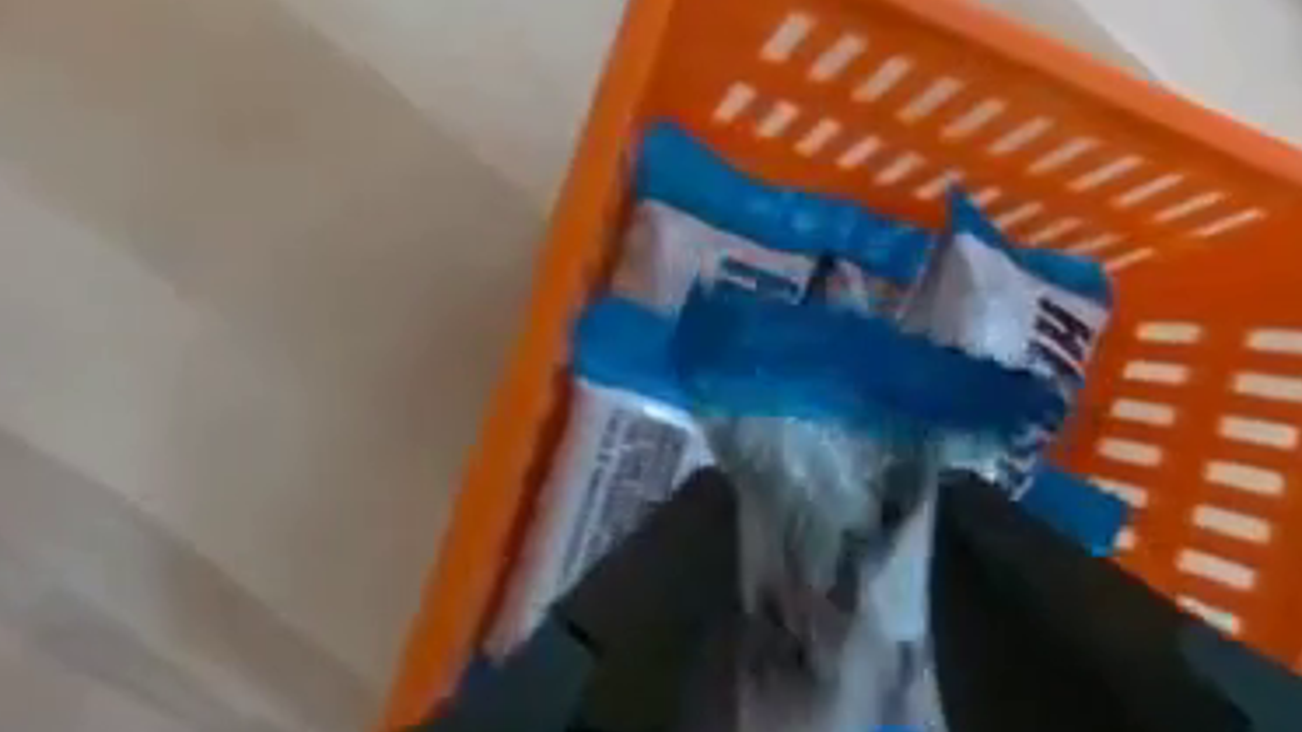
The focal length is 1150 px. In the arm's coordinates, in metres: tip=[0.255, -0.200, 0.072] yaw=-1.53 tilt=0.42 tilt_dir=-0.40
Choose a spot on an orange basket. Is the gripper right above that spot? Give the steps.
Orange basket: at (862, 85)
Spot straight below the gripper: (724, 462)
Offset right in the image: about 0.013 m
Offset up in the image: about 0.055 m
Image right, in the arm's axes = (cos(yaw), sin(yaw)) = (cos(-1.53), sin(-1.53)) = (0.041, -0.999)
Image up, in the arm's axes = (-sin(yaw), cos(yaw)) = (0.999, 0.041)
Move = offset right * image right + offset up * image up = 0.013 * (0.041, -0.999) + 0.055 * (0.999, 0.041) = (0.055, -0.011) m
New position = tip + move = (0.255, -0.200) + (0.055, -0.011) = (0.310, -0.211) m
Length of the move = sqrt(0.055^2 + (-0.011)^2) = 0.056 m
Lined up (within 0.02 m)? 0.056 >= 0.02, so no
